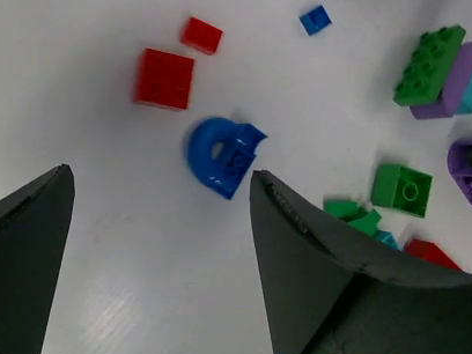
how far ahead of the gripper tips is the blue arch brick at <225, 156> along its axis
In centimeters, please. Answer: approximately 8.4 cm
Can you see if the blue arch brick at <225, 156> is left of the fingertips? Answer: no
